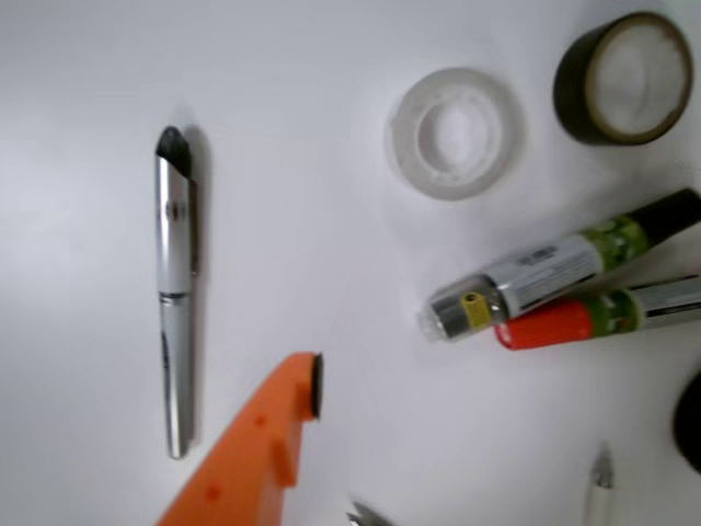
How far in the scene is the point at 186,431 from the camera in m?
0.165

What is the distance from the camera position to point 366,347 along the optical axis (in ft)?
0.566

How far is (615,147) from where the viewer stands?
0.551 feet

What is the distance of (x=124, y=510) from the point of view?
0.567 ft

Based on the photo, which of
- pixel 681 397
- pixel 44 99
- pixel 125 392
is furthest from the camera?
pixel 681 397

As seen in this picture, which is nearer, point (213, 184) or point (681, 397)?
point (213, 184)

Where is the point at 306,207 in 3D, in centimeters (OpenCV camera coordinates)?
(-2.3, -2.5, 15.3)

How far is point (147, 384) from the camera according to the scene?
0.528ft

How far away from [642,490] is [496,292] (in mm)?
186

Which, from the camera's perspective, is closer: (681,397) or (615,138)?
(615,138)

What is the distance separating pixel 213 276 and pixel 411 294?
0.086 metres

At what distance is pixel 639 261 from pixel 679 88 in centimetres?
7.8

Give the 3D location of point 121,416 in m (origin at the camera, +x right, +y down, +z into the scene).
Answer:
(-0.105, 0.064, 0.162)

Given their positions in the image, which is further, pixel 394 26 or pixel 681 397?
pixel 681 397

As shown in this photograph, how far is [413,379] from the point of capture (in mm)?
181

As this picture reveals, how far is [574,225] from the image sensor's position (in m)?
0.174

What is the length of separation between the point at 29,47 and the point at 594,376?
0.924 ft

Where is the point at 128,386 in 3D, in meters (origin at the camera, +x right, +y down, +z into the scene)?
(-0.100, 0.050, 0.159)

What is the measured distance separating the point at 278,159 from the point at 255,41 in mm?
42

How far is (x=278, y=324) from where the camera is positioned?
0.163 metres

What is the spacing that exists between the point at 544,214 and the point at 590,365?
0.284 feet

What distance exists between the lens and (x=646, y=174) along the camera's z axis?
173mm

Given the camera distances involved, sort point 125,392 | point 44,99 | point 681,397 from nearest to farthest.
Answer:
point 44,99 → point 125,392 → point 681,397
